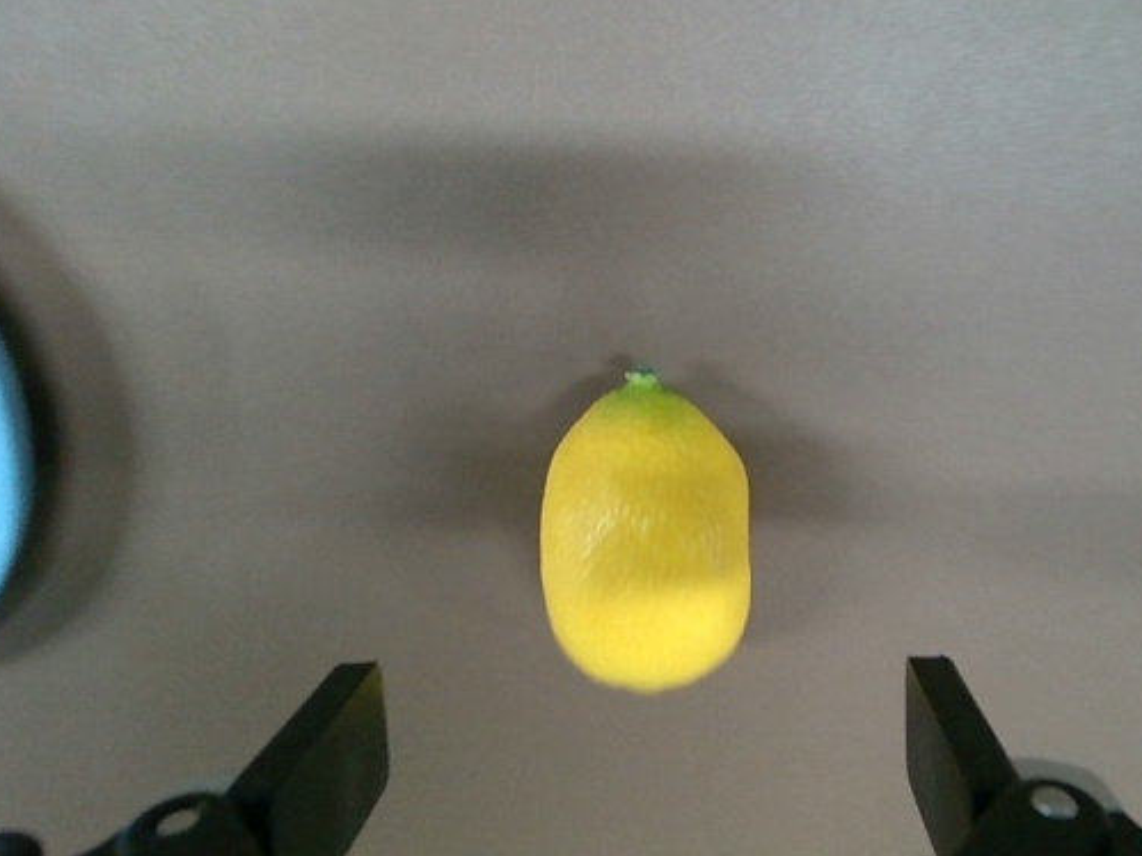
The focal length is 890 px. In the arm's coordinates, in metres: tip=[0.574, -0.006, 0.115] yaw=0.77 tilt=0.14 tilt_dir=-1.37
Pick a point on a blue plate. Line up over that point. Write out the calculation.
Blue plate: pixel (1, 440)
Spot straight below the gripper: (680, 522)
Error right in the picture ≈ -0.224 m
Error up in the picture ≈ 0.004 m
Picture right, in the arm's axes = (cos(yaw), sin(yaw)) = (cos(0.77), sin(0.77)) = (0.718, 0.696)
Picture up, in the arm's axes = (-sin(yaw), cos(yaw)) = (-0.696, 0.718)
Move = error right * picture right + error up * picture up = -0.224 * (0.718, 0.696) + 0.004 * (-0.696, 0.718) = (-0.164, -0.153) m
New position = tip + move = (0.574, -0.006) + (-0.164, -0.153) = (0.410, -0.159) m
Distance to move = sqrt((-0.164)^2 + (-0.153)^2) = 0.224 m
Lined up before the move (within 0.02 m)? 0.224 >= 0.02, so no
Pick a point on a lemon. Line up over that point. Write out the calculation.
Lemon: pixel (646, 497)
Spot straight below the gripper: (680, 522)
Error right in the picture ≈ -0.009 m
Error up in the picture ≈ 0.006 m
Picture right, in the arm's axes = (cos(yaw), sin(yaw)) = (cos(0.77), sin(0.77)) = (0.718, 0.696)
Picture up, in the arm's axes = (-sin(yaw), cos(yaw)) = (-0.696, 0.718)
Move = error right * picture right + error up * picture up = -0.009 * (0.718, 0.696) + 0.006 * (-0.696, 0.718) = (-0.011, -0.002) m
New position = tip + move = (0.574, -0.006) + (-0.011, -0.002) = (0.563, -0.008) m
Distance to move = sqrt((-0.011)^2 + (-0.002)^2) = 0.011 m
Lined up before the move (within 0.02 m)? 0.011 < 0.02, so yes
